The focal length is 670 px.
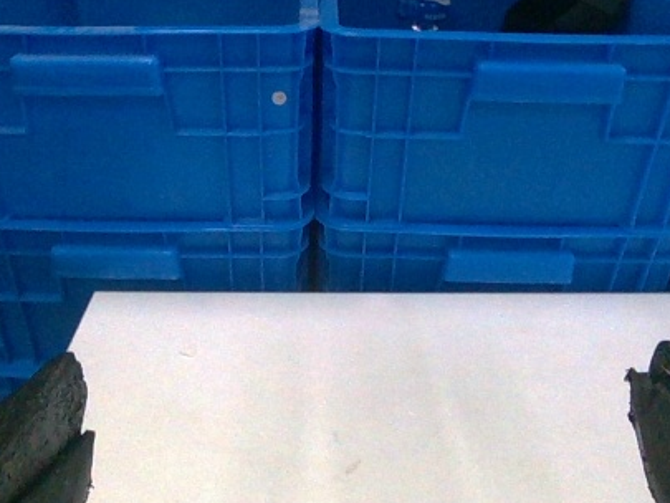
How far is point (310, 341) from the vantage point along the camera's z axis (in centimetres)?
49.9

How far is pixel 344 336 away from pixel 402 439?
104mm

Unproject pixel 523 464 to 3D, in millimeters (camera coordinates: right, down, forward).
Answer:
(113, 128, 411)

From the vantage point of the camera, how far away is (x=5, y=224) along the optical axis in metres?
0.52

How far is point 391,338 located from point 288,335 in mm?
77

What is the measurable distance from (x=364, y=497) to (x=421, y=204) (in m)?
0.24

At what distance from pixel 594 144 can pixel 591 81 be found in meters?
0.06

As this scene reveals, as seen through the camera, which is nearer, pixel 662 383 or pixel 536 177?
pixel 662 383

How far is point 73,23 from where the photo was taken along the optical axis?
79.7 cm

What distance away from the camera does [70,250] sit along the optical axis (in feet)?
1.73

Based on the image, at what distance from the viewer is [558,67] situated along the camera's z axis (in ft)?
1.52

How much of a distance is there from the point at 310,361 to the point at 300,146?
162 millimetres

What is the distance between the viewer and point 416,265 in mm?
563

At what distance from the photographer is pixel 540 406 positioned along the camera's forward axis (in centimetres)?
45.3

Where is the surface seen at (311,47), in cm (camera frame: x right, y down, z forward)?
(-1.6, -14.5, 47.1)

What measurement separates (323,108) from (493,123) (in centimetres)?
12.7

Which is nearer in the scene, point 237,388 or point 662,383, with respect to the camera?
point 662,383

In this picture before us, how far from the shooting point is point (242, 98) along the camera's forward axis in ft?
1.55

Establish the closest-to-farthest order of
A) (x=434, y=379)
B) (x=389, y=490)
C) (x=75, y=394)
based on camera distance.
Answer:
1. (x=75, y=394)
2. (x=389, y=490)
3. (x=434, y=379)

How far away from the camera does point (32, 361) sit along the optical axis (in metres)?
0.61

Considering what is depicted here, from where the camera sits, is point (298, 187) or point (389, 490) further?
point (298, 187)

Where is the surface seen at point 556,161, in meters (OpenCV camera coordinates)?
(0.168, -0.069, 0.515)

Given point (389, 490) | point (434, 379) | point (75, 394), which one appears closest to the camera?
point (75, 394)
